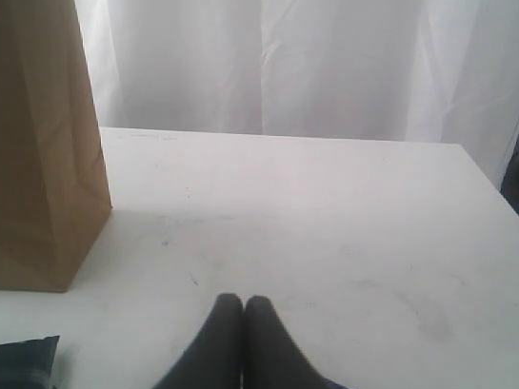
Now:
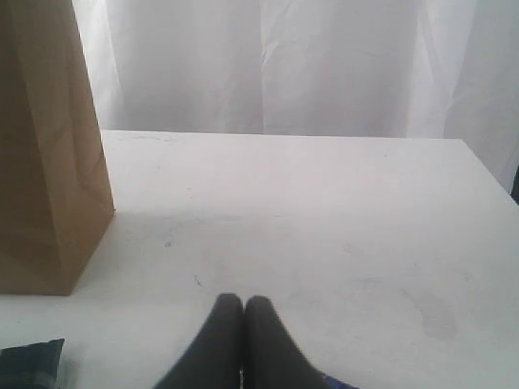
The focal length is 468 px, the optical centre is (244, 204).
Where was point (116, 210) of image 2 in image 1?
[113, 208]
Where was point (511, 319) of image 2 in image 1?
[506, 324]
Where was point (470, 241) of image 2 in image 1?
[466, 245]
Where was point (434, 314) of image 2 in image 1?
[429, 318]
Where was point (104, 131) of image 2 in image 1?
[103, 128]
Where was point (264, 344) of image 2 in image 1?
on the gripper
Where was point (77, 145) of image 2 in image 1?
[76, 143]
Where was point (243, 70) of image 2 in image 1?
[243, 70]
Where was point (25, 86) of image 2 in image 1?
[25, 82]
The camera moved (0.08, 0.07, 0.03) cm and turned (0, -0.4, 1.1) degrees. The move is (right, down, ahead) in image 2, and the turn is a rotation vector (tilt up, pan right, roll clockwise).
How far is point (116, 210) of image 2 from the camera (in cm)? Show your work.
In image 1: (113, 208)
Lens distortion: small
Without the rotation = (113, 208) rotated by (0, 0.4, -1.1) degrees = (117, 210)
Parallax in x = 117 - 116 = 1 px, too small to triangulate
Depth by eye ≈ 53.9 cm
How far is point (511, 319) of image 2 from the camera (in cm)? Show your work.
In image 1: (506, 324)
Lens distortion: small
Without the rotation = (506, 324) rotated by (0, 0.4, -1.1) degrees = (513, 319)
Parallax in x = 513 - 511 = 2 px, too small to triangulate
Depth by eye ≈ 36.5 cm
